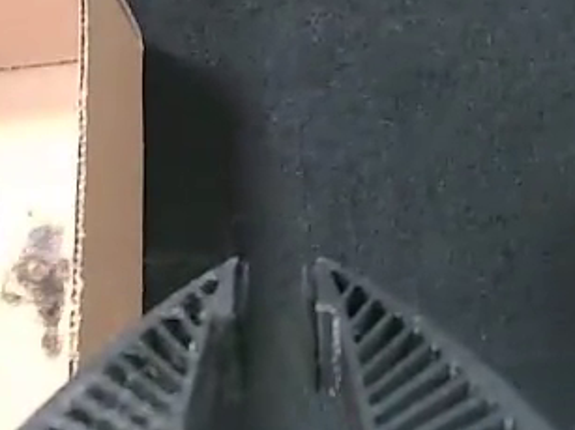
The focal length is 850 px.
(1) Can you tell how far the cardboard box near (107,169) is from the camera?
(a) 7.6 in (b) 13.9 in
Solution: a
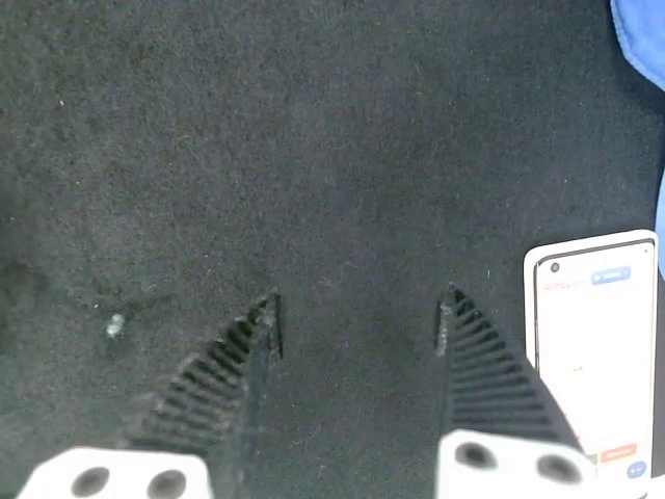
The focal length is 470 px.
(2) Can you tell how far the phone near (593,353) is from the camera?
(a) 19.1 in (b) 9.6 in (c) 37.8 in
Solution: b
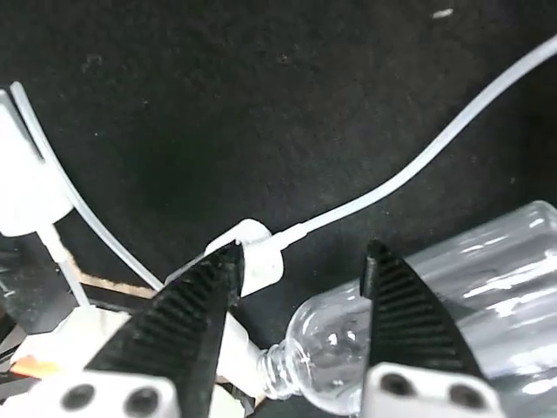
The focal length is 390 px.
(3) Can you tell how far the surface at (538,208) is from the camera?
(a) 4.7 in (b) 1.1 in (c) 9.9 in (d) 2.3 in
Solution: a
